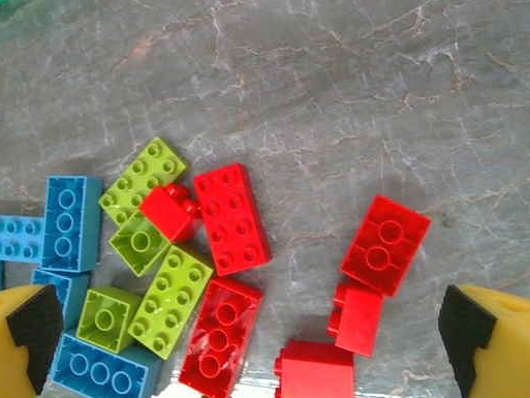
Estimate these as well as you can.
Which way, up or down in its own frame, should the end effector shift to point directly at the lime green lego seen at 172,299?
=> down
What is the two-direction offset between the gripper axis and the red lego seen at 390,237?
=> 7.8 centimetres to the right / 6.8 centimetres down
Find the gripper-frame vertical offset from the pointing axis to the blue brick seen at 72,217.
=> 8.8 centimetres down
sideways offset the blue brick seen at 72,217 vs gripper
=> 12.0 centimetres to the left
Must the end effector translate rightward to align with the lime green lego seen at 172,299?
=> no
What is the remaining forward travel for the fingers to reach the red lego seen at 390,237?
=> about 11.2 centimetres
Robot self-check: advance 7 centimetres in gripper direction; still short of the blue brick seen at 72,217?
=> yes
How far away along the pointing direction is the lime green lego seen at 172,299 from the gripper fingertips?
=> about 11.8 centimetres
